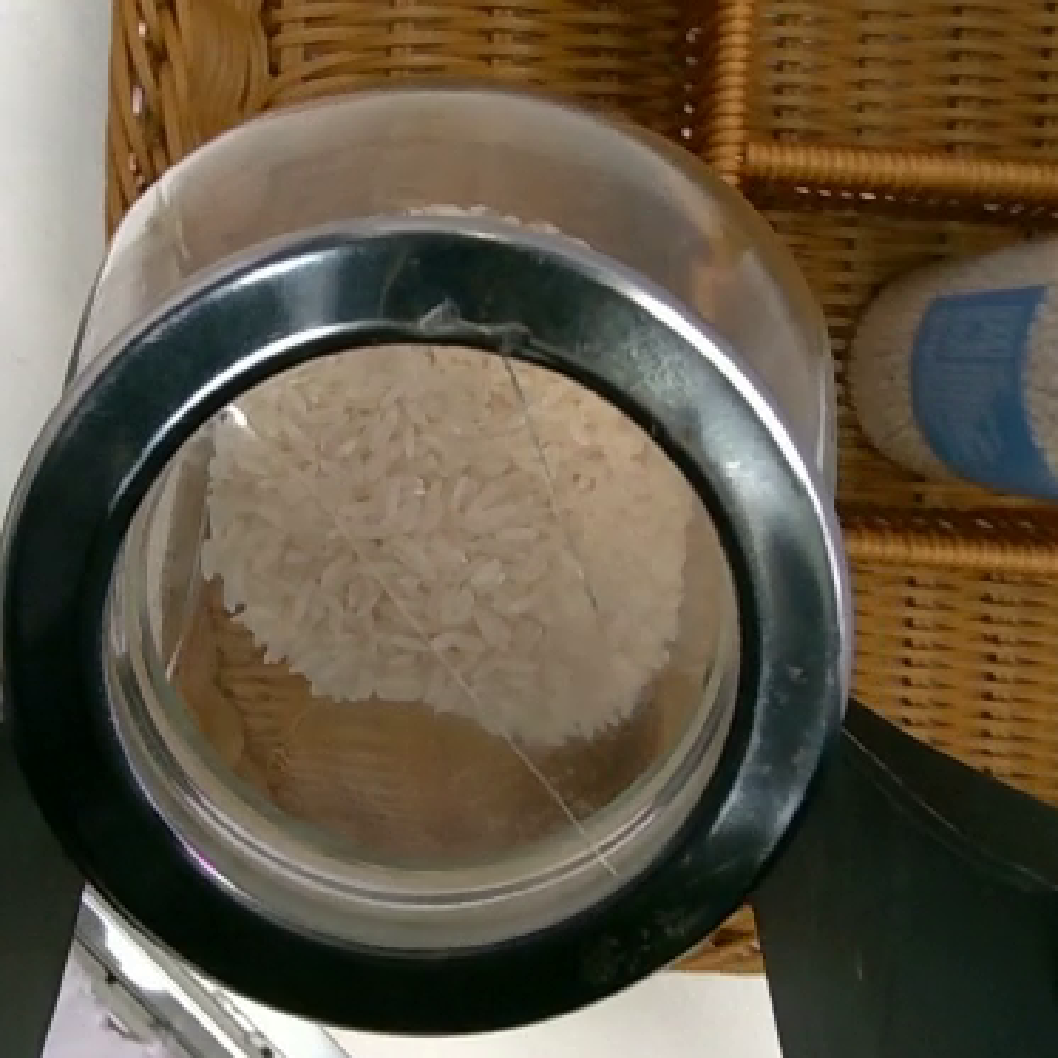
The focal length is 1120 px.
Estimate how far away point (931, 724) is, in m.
0.32
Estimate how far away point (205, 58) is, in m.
0.24
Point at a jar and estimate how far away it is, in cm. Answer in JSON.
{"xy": [424, 625], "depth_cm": 11.0}
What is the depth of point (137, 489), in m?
0.10
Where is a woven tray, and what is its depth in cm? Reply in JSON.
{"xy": [940, 52], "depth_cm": 29.1}
